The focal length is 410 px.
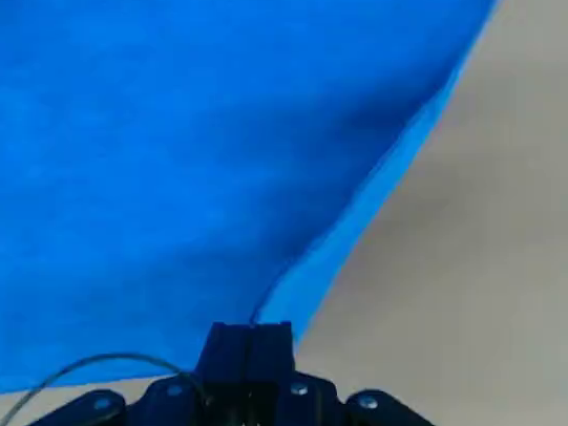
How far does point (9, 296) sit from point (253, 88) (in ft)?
0.745

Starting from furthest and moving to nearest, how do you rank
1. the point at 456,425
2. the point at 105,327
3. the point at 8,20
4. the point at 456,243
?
the point at 456,425 → the point at 105,327 → the point at 456,243 → the point at 8,20

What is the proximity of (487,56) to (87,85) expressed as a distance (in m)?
0.223

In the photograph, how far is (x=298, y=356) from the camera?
0.301 metres

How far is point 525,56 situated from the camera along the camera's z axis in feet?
0.729

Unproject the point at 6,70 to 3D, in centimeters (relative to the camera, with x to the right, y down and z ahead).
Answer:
(-15.6, -8.0, 22.5)

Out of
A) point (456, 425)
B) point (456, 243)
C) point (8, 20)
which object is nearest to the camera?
point (8, 20)

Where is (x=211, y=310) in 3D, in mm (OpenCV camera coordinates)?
(-51, 69, 286)

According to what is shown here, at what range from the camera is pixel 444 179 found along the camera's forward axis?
0.815 ft

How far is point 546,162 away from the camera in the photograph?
0.244m

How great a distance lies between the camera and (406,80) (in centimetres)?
22.6

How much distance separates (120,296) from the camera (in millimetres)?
282

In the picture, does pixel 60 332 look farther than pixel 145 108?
Yes

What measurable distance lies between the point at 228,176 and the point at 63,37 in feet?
0.385

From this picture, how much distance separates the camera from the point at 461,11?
0.212m

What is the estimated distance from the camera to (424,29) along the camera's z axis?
8.50 inches

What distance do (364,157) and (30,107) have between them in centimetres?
19.8

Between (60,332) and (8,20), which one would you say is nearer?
(8,20)

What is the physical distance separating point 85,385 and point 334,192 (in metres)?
0.248

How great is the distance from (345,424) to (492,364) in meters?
0.258

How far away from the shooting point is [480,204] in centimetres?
25.5

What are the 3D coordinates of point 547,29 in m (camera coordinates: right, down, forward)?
(0.140, -0.098, 0.217)

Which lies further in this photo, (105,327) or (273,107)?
(105,327)
